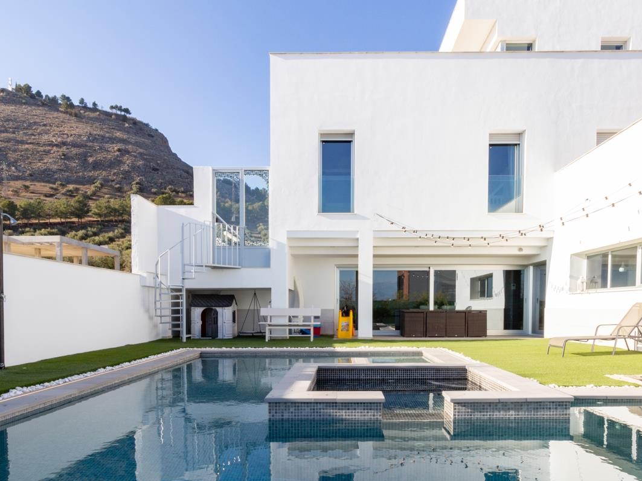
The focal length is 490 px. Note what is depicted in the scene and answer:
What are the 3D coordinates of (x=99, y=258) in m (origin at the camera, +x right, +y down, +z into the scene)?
(-12.05, 0.96, 26.27)

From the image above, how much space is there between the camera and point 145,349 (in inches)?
384

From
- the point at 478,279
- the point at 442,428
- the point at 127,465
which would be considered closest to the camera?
the point at 127,465

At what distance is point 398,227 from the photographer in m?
12.2

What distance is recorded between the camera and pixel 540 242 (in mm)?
12369

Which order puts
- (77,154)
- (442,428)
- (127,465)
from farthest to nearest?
(77,154) > (442,428) > (127,465)

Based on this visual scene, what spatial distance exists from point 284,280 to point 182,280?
2605 millimetres

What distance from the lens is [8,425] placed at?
4.20 metres

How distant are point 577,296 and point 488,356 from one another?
415cm

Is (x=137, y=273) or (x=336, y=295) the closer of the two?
(x=137, y=273)

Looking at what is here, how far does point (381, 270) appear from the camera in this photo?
14.3 m

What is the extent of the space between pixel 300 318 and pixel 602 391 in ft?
23.9

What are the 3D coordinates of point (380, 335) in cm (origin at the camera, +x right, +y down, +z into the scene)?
(160, 255, 1319)

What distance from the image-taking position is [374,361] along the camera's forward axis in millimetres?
8251

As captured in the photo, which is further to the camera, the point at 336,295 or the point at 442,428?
the point at 336,295

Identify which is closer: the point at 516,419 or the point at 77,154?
the point at 516,419

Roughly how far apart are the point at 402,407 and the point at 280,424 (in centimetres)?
152

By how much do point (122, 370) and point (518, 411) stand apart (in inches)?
200

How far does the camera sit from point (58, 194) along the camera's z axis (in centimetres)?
4095

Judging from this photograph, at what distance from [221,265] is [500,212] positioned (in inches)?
278

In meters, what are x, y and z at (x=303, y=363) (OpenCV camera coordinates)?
(-0.25, 1.74, 6.90)

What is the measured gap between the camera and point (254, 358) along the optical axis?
9337mm

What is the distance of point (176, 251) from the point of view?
12916 mm
